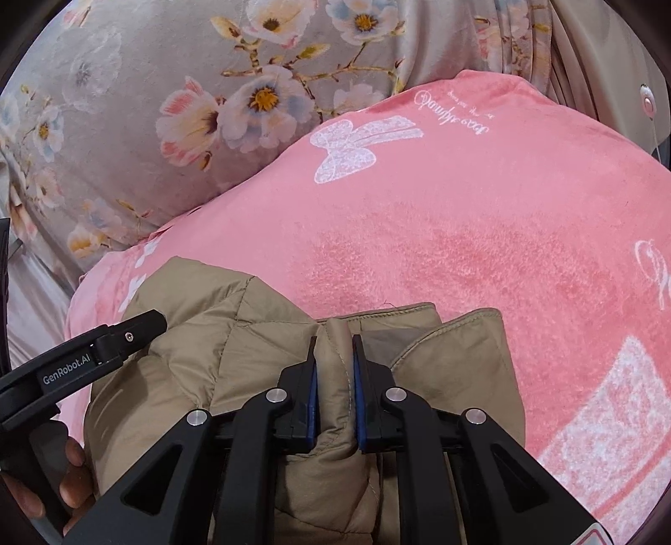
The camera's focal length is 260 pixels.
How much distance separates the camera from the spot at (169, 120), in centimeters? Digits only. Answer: 39.7
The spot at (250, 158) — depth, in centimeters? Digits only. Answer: 56.9
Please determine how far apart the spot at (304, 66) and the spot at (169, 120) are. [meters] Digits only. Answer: 0.324
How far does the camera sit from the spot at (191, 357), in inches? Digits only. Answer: 4.5
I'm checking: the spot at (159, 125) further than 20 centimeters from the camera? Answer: yes
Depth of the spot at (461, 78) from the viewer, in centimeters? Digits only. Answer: 44.7
